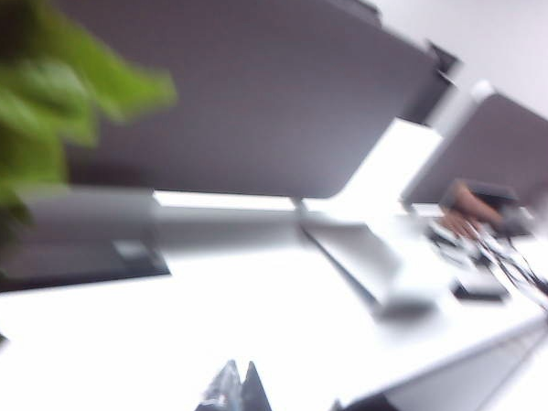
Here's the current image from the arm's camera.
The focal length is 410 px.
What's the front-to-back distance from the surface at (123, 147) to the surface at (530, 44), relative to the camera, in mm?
Roughly 2183 millimeters.
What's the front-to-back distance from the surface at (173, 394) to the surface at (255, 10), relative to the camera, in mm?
Roughly 97 millimeters.
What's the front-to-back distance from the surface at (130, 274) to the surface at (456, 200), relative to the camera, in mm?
Roughly 619 millimeters.
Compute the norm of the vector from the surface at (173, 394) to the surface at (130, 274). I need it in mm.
Approximately 149 millimeters.
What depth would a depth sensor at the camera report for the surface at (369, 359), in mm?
Close to 528 millimeters.
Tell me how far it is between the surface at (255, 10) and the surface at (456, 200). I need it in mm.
The distance is about 817 millimeters.
